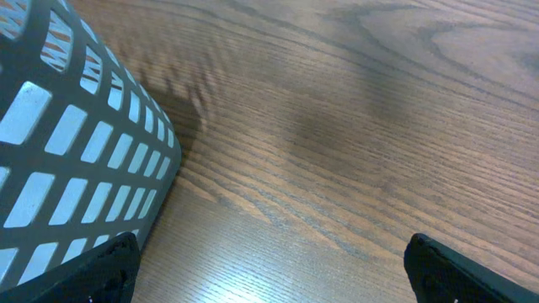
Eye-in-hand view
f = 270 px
Q: Do you know how far the fingertips are from the large grey plastic basket seen at column 90, row 154?
A: 119 mm
